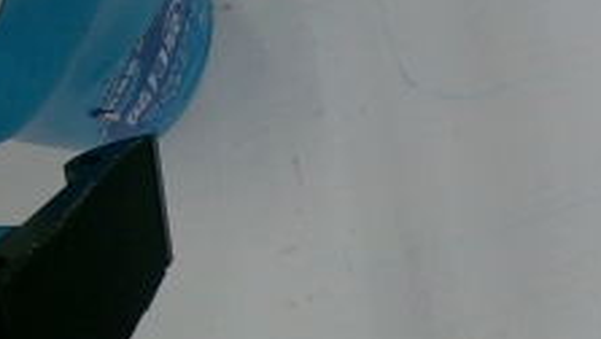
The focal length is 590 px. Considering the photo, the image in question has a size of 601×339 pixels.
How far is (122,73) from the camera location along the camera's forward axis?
0.20 meters

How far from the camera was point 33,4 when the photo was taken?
130 mm

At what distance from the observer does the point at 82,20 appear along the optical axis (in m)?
0.14

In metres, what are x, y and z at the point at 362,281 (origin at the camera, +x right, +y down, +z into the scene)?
(0.033, 0.057, 0.304)

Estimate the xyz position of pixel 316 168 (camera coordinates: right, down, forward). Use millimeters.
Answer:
(9, -1, 300)

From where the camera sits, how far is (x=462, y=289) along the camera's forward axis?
0.30 metres

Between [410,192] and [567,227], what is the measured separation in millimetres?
87

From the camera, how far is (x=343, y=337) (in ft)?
1.00

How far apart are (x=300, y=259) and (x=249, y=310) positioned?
3.6cm

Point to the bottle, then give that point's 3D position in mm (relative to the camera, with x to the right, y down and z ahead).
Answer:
(30, 28), at (-58, -31, 131)

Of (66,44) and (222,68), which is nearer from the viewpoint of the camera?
(66,44)

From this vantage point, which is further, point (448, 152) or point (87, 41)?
point (448, 152)

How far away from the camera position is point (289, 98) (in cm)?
29.8

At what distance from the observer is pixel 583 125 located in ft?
0.98

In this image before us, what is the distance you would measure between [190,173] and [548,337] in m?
0.21

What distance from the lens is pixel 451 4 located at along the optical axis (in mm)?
296

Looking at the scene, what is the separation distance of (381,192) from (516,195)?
72mm

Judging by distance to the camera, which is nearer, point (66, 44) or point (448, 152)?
point (66, 44)
